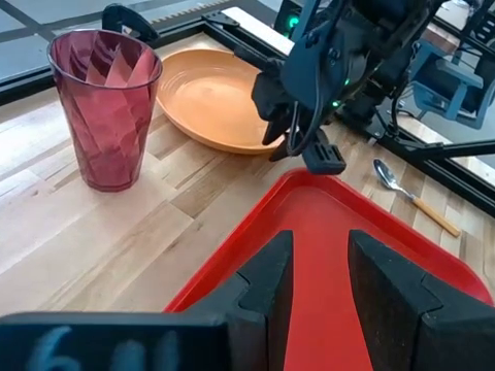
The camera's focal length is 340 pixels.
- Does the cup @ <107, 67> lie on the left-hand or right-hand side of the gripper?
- left
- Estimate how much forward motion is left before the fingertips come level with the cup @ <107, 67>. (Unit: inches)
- 10.2 inches
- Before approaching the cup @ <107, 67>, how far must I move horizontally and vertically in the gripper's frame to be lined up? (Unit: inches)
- 7.9 inches to the left; 2.2 inches up
